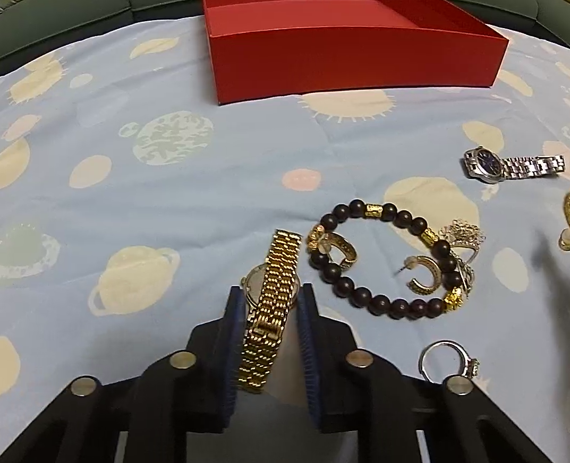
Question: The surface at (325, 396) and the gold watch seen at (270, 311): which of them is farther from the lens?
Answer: the gold watch seen at (270, 311)

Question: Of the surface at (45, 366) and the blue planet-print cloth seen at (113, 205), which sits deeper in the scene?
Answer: the blue planet-print cloth seen at (113, 205)

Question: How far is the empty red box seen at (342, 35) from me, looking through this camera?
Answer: 0.176 meters

